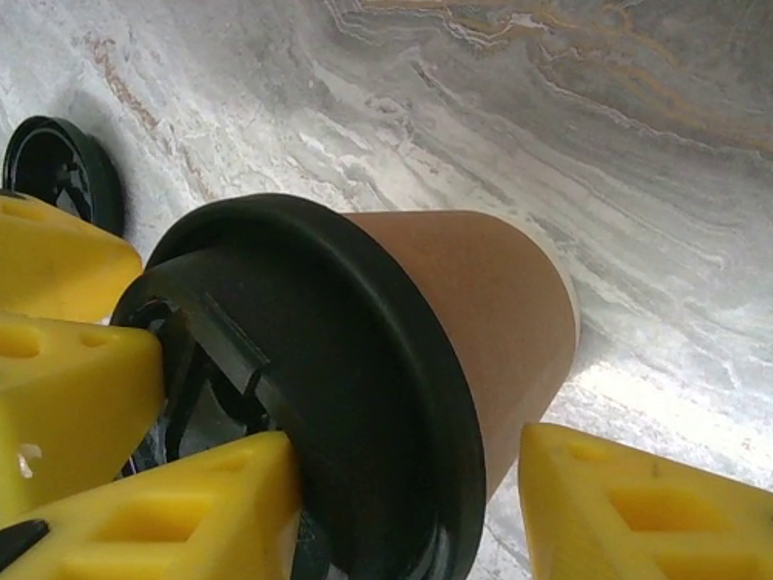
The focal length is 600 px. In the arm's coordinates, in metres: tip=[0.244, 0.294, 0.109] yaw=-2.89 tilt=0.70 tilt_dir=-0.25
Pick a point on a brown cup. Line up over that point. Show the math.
Brown cup: pixel (500, 298)
Where the gripper would land: (411, 457)
Gap right in the picture ≈ -0.006 m, after correcting for the viewing angle (in raw pixels, the point is right of the landing spot)
Gap up in the picture ≈ 0.015 m
Picture right, in the arm's axes = (cos(yaw), sin(yaw)) = (cos(-2.89), sin(-2.89)) = (-0.969, -0.249)
Picture up, in the arm's axes = (-sin(yaw), cos(yaw)) = (0.249, -0.969)
Move = gap right * picture right + gap up * picture up = -0.006 * (-0.969, -0.249) + 0.015 * (0.249, -0.969) = (0.010, -0.013) m
Target = tip + move = (0.244, 0.294) + (0.010, -0.013) = (0.254, 0.281) m
Length of the move = sqrt(0.010^2 + (-0.013)^2) = 0.016 m
Lined up before moving (within 0.02 m)? 0.016 < 0.02, so yes
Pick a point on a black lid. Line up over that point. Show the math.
Black lid: pixel (57, 165)
Where the gripper would land: (411, 457)
Gap right in the picture ≈ -0.289 m
Gap up in the picture ≈ 0.043 m
Picture right, in the arm's axes = (cos(yaw), sin(yaw)) = (cos(-2.89), sin(-2.89)) = (-0.969, -0.249)
Picture up, in the arm's axes = (-sin(yaw), cos(yaw)) = (0.249, -0.969)
Move = gap right * picture right + gap up * picture up = -0.289 * (-0.969, -0.249) + 0.043 * (0.249, -0.969) = (0.291, 0.030) m
Target = tip + move = (0.244, 0.294) + (0.291, 0.030) = (0.535, 0.324) m
Length of the move = sqrt(0.291^2 + 0.030^2) = 0.293 m
Lined up before moving (within 0.02 m)? 0.293 >= 0.02, so no
